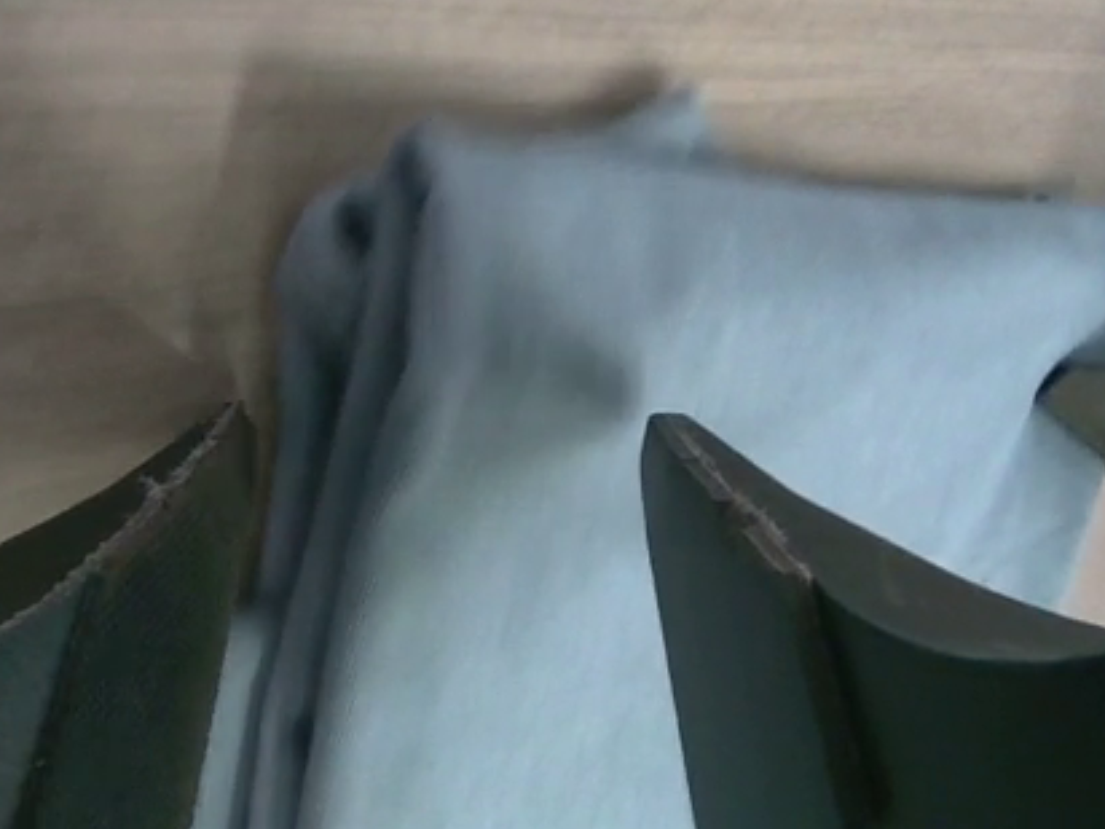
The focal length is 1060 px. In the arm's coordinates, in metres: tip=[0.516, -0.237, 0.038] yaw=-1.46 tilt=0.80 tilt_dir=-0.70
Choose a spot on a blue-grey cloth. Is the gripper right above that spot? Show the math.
Blue-grey cloth: at (494, 304)
Spot straight below the gripper: (453, 427)
Error right in the picture ≈ 0.004 m
Error up in the picture ≈ 0.019 m
Picture right, in the arm's axes = (cos(yaw), sin(yaw)) = (cos(-1.46), sin(-1.46)) = (0.111, -0.994)
Picture up, in the arm's axes = (-sin(yaw), cos(yaw)) = (0.994, 0.111)
Move = error right × picture right + error up × picture up = 0.004 × (0.111, -0.994) + 0.019 × (0.994, 0.111) = (0.019, -0.002) m
New position = tip + move = (0.516, -0.237) + (0.019, -0.002) = (0.535, -0.239) m
Distance to move = √(0.019² + (-0.002)²) = 0.019 m
Lined up (within 0.02 m)? 0.019 < 0.02, so yes
